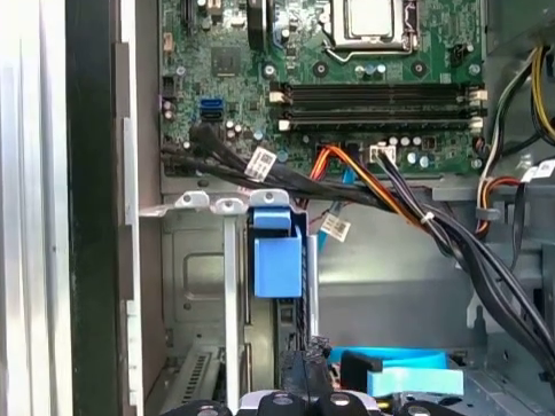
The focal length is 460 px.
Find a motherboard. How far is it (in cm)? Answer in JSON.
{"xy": [319, 28], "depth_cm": 34.3}
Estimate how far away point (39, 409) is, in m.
0.35
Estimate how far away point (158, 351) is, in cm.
31.5
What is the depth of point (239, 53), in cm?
34.0
